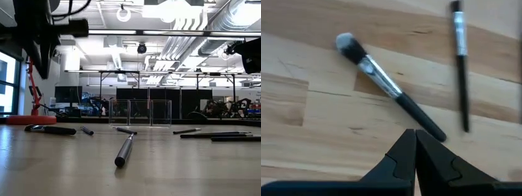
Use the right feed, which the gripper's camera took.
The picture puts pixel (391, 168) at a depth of 0.064 m.
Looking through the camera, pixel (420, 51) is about 0.196 m away.
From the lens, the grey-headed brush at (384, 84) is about 0.196 m away.
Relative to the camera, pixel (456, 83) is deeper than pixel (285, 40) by 0.033 m.
